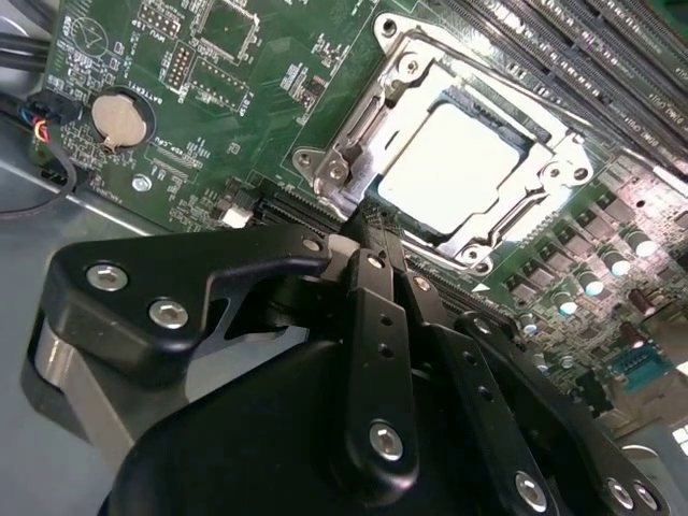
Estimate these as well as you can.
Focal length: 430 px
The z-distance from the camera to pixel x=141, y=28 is 14 cm.
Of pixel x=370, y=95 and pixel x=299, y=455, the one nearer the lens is pixel x=299, y=455.
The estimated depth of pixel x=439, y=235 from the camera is 18 cm.
